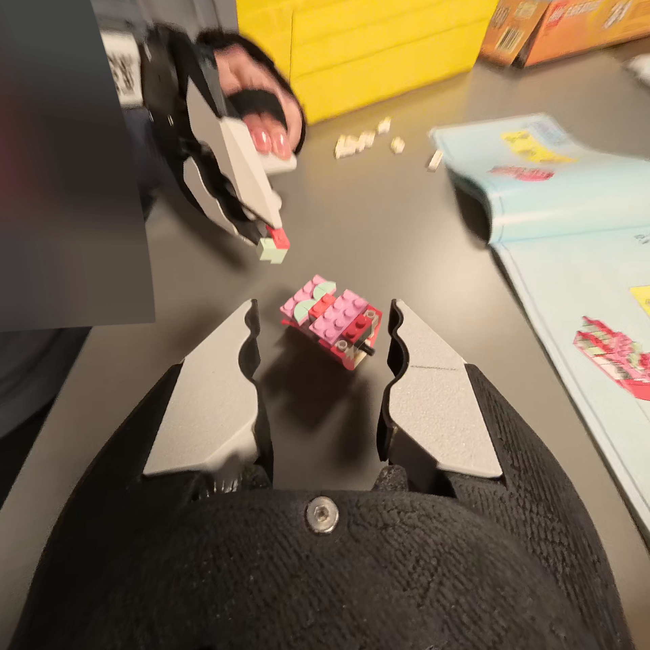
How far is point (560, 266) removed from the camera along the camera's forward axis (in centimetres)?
19.2

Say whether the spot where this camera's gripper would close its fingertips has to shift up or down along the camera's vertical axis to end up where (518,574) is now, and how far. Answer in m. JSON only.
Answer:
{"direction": "down", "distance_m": 0.053}

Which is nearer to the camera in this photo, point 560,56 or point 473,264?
point 473,264

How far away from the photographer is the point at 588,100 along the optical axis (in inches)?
12.23

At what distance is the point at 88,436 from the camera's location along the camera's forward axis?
0.17m

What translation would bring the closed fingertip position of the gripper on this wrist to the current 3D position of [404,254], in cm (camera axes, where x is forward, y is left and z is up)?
(6.4, -6.4, 4.2)

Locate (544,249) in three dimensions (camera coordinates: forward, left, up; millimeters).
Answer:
(201, -162, 56)

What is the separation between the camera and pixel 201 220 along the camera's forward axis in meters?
0.27

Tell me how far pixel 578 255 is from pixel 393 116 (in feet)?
0.90

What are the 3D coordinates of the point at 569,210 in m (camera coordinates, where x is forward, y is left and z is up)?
(0.200, -0.180, 0.084)

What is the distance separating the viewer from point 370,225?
0.24m

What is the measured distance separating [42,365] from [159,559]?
318 millimetres

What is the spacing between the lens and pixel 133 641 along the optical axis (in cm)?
3.7

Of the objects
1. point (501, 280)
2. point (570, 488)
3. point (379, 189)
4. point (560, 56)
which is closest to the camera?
point (570, 488)

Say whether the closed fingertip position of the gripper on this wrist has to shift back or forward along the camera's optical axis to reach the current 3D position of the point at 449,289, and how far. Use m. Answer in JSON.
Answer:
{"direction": "forward", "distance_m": 0.042}

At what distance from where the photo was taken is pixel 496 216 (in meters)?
0.20

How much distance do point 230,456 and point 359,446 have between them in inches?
3.85

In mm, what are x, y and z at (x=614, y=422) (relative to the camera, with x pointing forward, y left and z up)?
(140, -149, -50)

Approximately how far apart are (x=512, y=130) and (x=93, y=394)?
1.484ft

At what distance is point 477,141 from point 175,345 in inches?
13.86

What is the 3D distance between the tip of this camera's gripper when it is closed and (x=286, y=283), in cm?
7.1

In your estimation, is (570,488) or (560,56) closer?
(570,488)

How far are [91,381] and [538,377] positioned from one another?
283 millimetres

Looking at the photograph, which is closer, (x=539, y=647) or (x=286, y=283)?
(x=539, y=647)

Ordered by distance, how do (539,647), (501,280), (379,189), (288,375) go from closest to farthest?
(539,647) < (288,375) < (501,280) < (379,189)

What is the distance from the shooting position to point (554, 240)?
204 mm

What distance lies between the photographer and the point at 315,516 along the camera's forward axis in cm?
5.2
